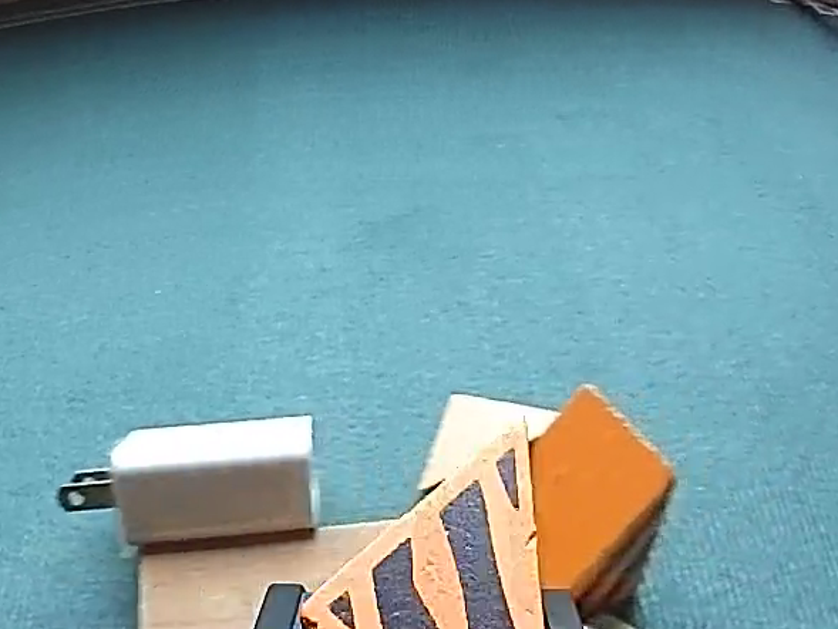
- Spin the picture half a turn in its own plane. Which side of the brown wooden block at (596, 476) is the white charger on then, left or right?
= right
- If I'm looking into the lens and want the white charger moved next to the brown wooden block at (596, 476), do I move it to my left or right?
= left
